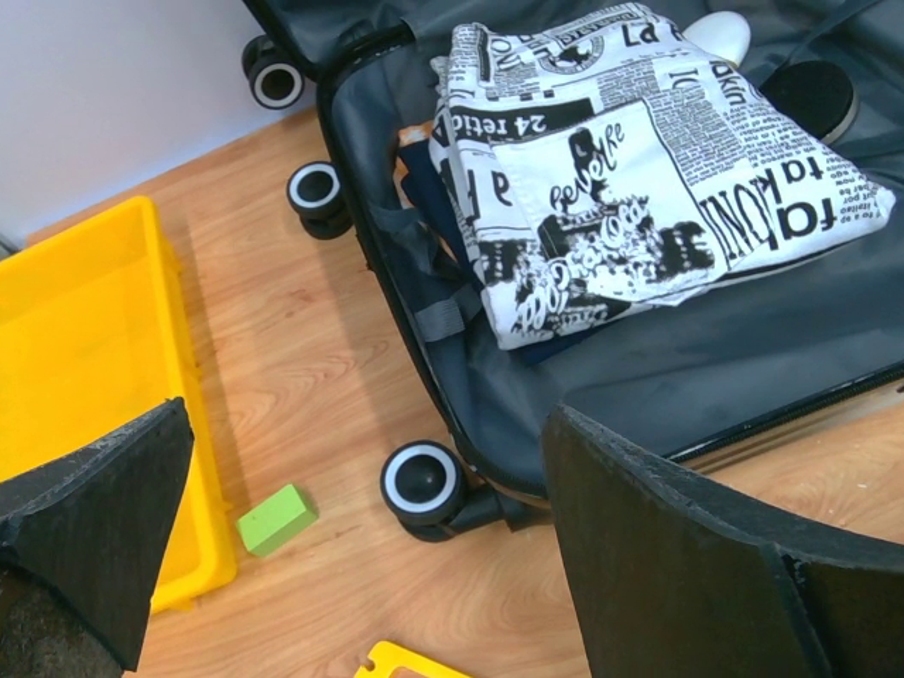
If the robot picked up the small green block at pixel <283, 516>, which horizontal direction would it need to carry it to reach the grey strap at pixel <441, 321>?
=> right
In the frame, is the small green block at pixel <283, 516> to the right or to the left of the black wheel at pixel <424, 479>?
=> left
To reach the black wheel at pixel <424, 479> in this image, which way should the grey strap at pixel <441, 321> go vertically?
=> down
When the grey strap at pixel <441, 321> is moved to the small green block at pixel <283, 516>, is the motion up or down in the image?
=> down
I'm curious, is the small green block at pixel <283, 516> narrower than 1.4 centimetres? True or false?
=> false
